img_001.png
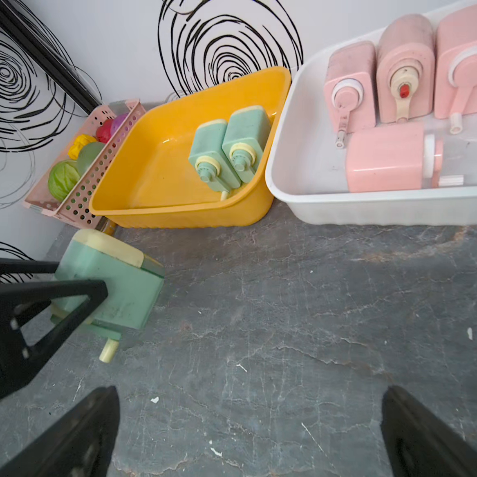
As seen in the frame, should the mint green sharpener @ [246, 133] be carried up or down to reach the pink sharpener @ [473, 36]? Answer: up
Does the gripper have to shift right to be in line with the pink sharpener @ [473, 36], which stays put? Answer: yep
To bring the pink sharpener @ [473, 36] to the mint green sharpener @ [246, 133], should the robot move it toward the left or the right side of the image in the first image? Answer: left
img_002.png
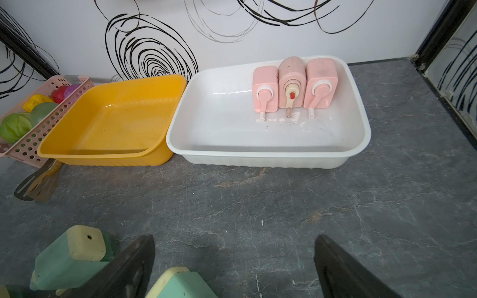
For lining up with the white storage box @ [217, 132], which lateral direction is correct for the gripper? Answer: left
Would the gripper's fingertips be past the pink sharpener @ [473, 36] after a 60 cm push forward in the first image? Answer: yep
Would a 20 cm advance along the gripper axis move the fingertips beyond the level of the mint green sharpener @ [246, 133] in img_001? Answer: nope
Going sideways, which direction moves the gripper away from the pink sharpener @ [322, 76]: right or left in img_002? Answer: left
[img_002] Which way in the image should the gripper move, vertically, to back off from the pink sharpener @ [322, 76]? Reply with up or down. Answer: down
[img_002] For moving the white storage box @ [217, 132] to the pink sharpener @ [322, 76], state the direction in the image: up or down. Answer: up
